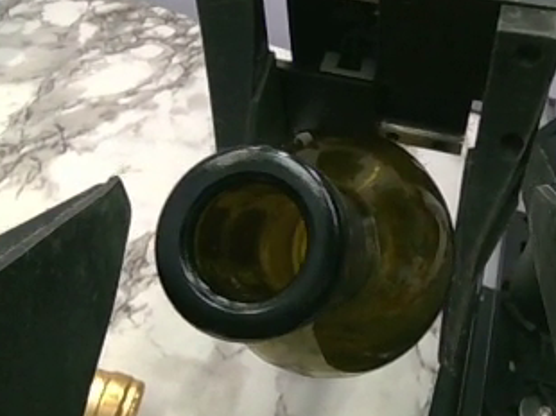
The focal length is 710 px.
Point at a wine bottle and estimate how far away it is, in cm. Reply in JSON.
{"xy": [307, 253], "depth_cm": 10.5}
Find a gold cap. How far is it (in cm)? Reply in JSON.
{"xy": [115, 393], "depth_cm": 32.6}
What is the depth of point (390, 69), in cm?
25.6
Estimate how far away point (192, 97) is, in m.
0.61
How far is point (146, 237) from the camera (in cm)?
47.0
